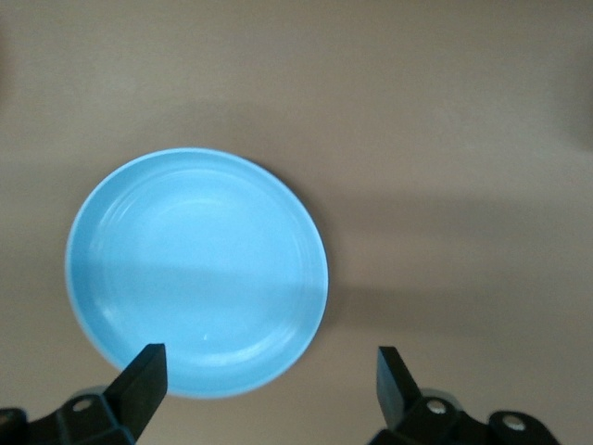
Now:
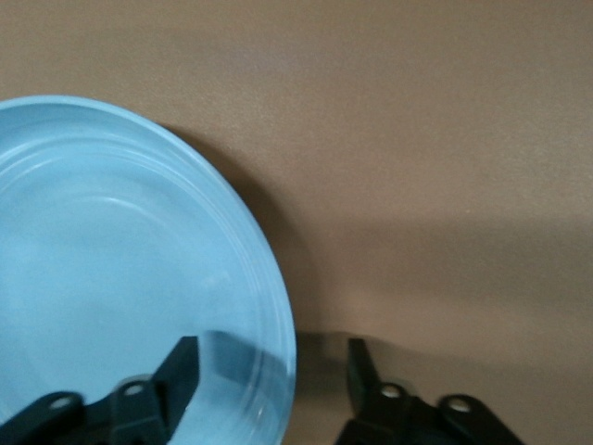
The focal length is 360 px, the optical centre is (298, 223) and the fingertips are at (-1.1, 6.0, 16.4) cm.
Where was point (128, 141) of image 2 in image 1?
[224, 169]
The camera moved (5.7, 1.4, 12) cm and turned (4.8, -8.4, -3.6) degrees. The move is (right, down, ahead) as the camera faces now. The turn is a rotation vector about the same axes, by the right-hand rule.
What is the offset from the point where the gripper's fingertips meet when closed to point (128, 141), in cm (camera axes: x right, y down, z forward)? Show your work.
In image 1: (224, 169)
Lens distortion: small
Without the rotation = (224, 169) rotated by (-4.8, 8.4, 3.6) degrees = (281, 197)
Parallax in x = 281 - 128 = 153 px
Pixels from centre = 281 - 298 = -17 px
Depth = (focal length * move right - pixels from centre * move ahead) / parallax = (360 * 5.7 - (-17) * 12) / 153 = (2052 - (-204)) / 153 = 2256 / 153 = 14.7 cm
Right of the camera = (x - centre x) * depth / focal length = (128 - 298) * 14.7 / 360 = -6.9 cm
Down from the camera = (y - centre y) * depth / focal length = (141 - 223) * 14.7 / 360 = -3.3 cm
From the fingertips = (right, down, depth) - fingertips = (-6.9, -3.3, 14.7) - (-1.1, 6.0, 16.4) = (-5.8, -9.3, -1.7) cm
Would closing now pinch that exact spot? no
